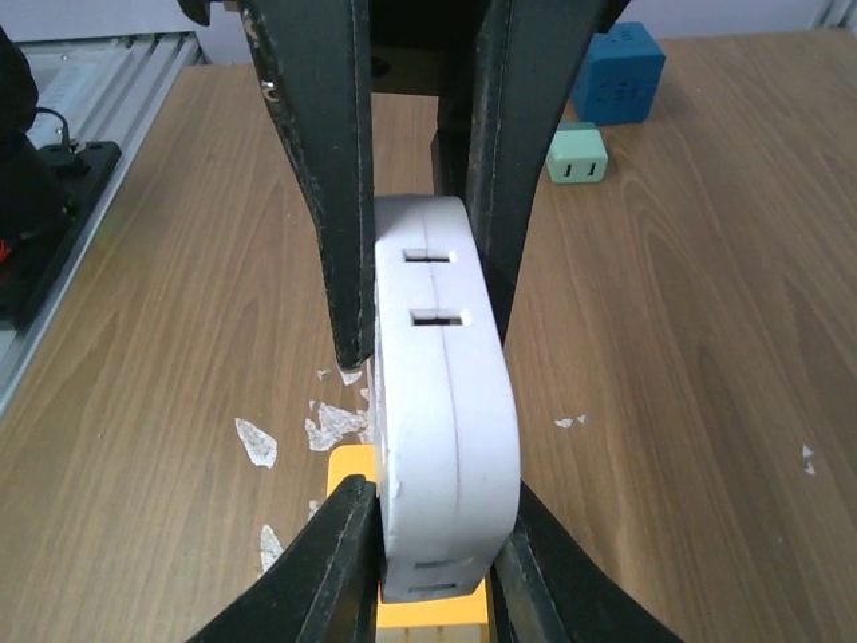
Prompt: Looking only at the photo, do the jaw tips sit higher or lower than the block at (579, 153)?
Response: lower

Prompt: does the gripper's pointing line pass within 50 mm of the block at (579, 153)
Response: no

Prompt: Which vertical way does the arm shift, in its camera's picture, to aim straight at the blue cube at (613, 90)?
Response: up

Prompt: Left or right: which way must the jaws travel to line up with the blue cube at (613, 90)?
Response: right

